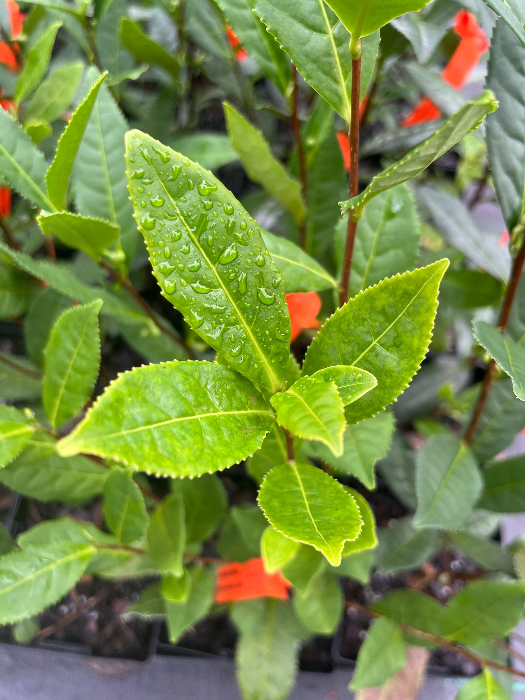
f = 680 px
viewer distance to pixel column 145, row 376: 190mm
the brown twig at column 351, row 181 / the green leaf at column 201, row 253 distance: 56mm
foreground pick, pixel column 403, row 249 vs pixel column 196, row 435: pixel column 196, row 435
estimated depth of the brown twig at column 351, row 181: 219mm
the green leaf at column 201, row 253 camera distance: 201mm
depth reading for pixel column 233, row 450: 199mm
